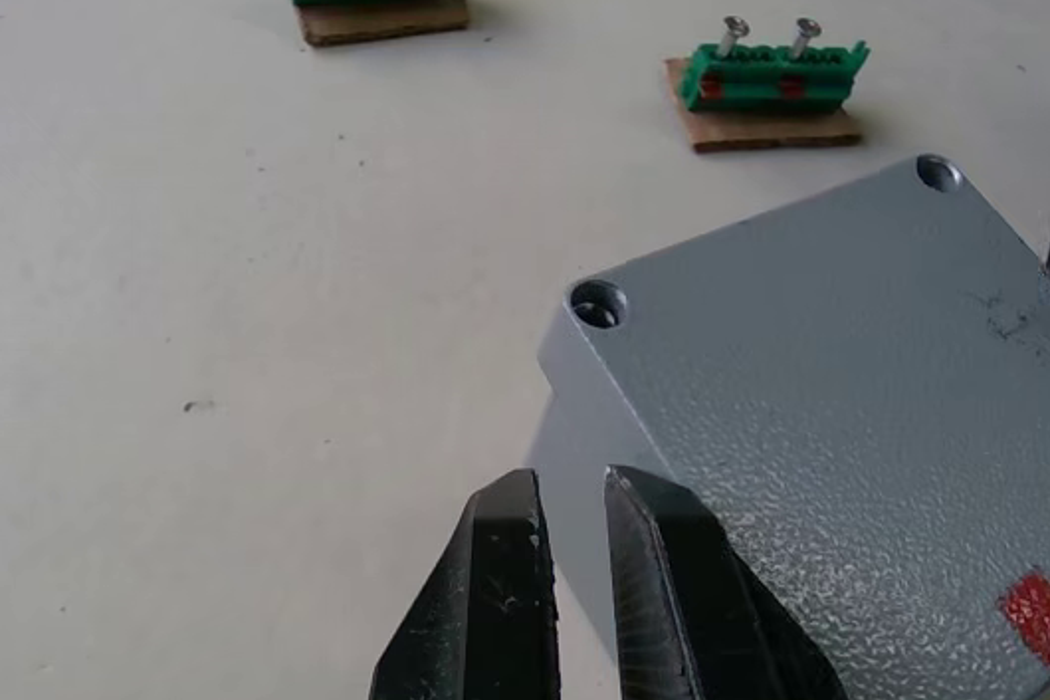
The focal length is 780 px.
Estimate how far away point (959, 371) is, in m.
0.111
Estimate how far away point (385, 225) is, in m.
0.176
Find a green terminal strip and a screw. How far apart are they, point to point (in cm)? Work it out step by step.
Green terminal strip: pixel (757, 76), depth ≈ 19.9 cm
Screw: pixel (809, 26), depth ≈ 19.4 cm
Gap in the image plane ≈ 1.5 cm
Depth gap = 19.9 − 19.4 = 0.5 cm
Straight-line distance = √(gap in the image plane² + depth gap²) = √(1.5² + 0.5²) = 1.6 cm
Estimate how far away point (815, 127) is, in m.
0.209
